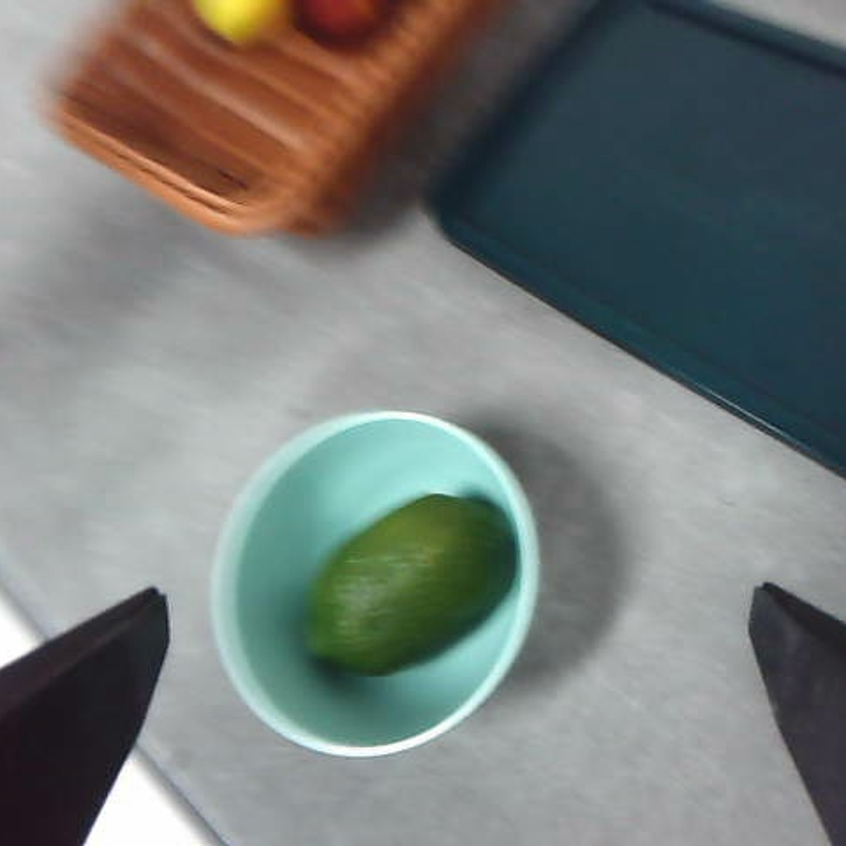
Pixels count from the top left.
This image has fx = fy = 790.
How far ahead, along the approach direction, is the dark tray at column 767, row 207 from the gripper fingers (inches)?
9.5
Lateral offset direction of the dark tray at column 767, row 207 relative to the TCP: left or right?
right
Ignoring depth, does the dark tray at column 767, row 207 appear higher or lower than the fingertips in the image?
higher
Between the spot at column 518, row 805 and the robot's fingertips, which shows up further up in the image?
the robot's fingertips
